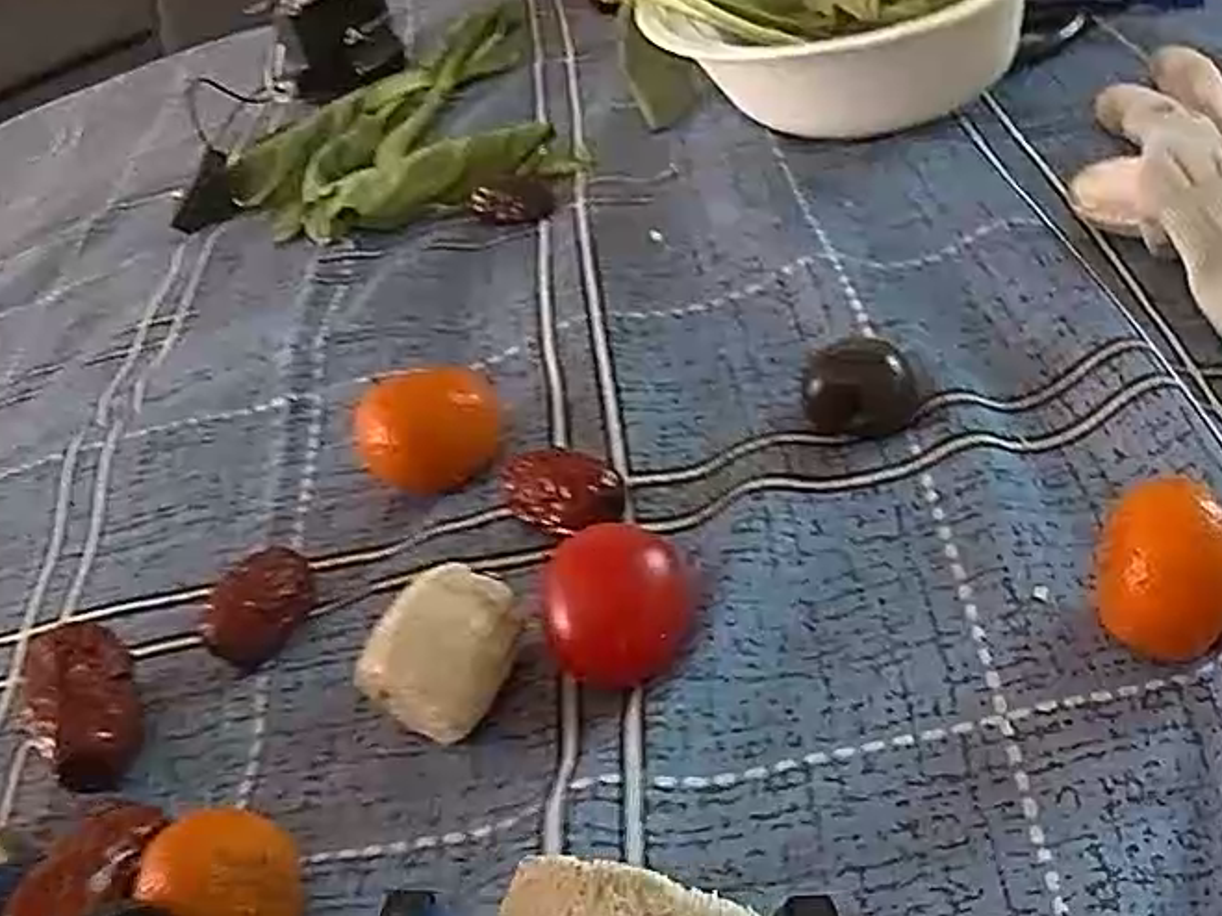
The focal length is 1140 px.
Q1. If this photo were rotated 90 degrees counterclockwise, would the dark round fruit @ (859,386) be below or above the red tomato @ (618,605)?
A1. above

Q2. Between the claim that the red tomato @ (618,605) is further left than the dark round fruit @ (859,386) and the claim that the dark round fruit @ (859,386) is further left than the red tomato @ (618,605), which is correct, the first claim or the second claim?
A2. the first claim

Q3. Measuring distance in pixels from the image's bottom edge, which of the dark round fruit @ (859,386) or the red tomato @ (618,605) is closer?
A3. the red tomato

